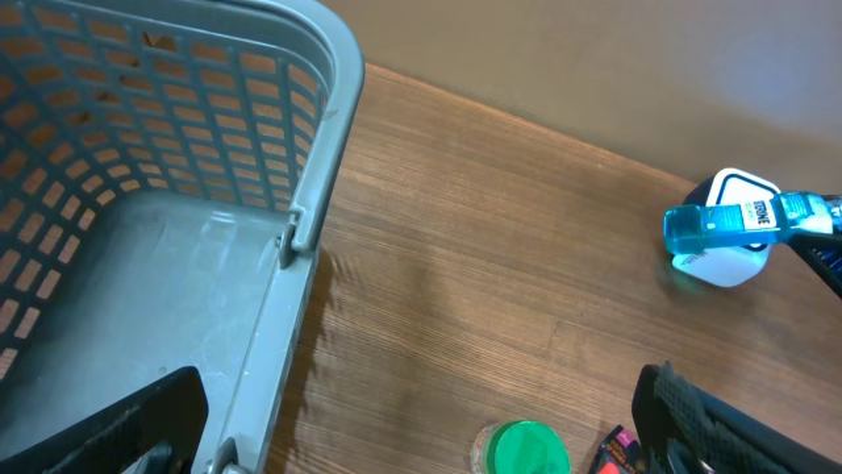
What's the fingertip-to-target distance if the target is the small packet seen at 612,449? 43.6 cm
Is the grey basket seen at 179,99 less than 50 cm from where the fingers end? Yes
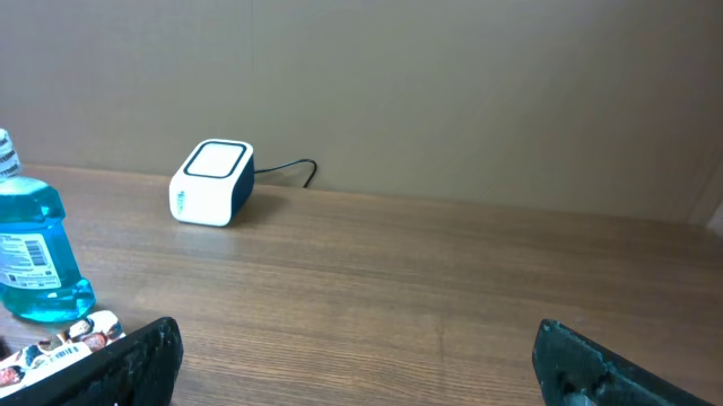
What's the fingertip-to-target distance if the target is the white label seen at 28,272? 35.2 cm
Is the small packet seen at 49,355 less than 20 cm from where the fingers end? No
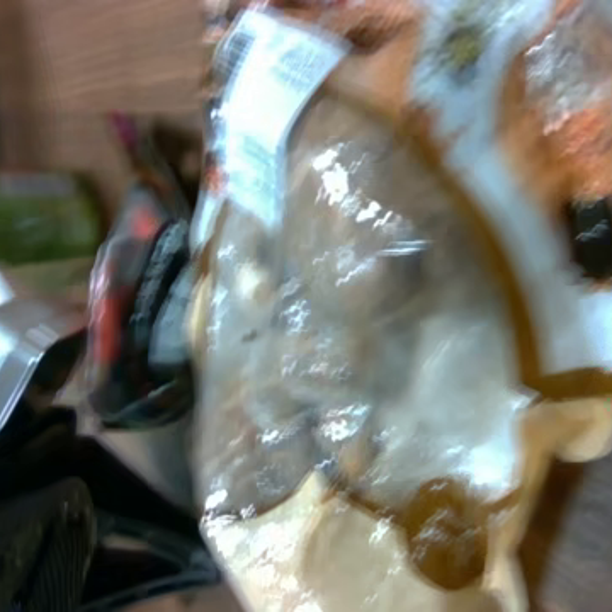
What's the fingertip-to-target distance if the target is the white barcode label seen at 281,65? 8.6 cm
